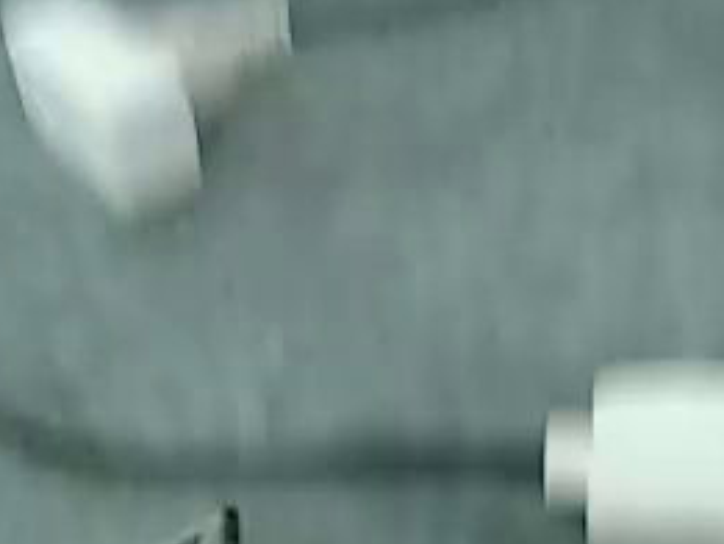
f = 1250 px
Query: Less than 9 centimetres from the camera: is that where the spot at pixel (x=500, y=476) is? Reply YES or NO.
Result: NO
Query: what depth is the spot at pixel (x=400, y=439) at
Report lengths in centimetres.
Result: 22.6 centimetres
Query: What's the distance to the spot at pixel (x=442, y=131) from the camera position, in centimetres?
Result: 28.5 centimetres
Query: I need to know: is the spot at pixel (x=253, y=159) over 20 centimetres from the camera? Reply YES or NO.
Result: YES
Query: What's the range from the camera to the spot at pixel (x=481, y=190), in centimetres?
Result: 27.1 centimetres
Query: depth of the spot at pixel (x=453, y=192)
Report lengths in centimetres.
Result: 27.0 centimetres
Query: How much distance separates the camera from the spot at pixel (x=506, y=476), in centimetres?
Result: 21.9 centimetres
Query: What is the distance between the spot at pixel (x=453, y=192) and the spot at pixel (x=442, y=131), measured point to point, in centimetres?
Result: 2.1 centimetres
